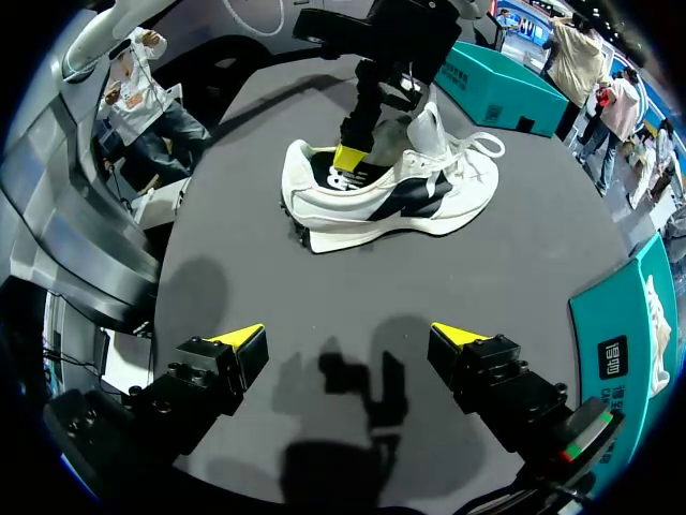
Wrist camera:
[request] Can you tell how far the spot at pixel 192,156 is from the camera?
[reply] roughly 112.9 cm
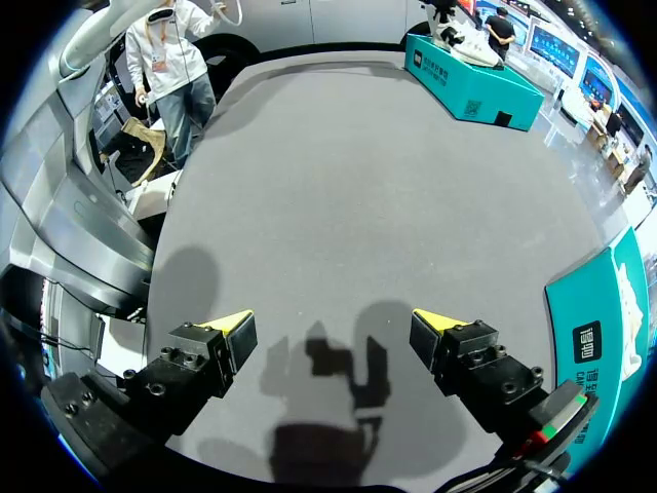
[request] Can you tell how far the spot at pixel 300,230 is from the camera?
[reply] roughly 28.2 cm
